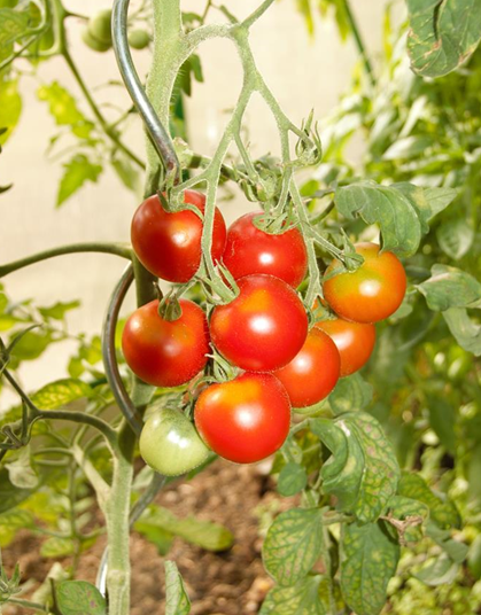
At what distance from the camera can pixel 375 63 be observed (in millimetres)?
1754

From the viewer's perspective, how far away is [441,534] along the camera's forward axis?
0.55 m

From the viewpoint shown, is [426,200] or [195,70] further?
[195,70]

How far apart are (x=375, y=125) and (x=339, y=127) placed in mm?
61

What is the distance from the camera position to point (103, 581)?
50 cm

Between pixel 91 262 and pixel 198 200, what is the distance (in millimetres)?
1116

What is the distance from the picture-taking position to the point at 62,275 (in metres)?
1.40

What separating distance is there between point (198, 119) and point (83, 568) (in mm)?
941

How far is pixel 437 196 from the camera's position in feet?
1.37

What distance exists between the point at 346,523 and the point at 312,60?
1471 millimetres

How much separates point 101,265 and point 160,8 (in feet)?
3.72

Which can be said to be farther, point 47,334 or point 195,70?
point 47,334

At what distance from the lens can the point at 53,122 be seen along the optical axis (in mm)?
1287

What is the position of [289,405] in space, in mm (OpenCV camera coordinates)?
(24, 48, 370)

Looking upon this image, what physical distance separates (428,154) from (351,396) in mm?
745

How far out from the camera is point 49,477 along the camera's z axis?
0.77 meters

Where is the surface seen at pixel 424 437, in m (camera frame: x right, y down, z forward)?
(0.38, 0.27, 1.55)

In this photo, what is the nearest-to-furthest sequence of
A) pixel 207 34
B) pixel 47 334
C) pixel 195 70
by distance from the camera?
1. pixel 207 34
2. pixel 195 70
3. pixel 47 334

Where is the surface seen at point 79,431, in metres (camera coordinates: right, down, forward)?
(-0.13, 0.10, 0.63)

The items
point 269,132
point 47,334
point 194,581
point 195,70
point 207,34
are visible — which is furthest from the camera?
point 269,132

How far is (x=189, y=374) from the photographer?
37 cm

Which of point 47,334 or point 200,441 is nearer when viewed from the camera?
point 200,441

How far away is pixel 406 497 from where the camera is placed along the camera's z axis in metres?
0.52
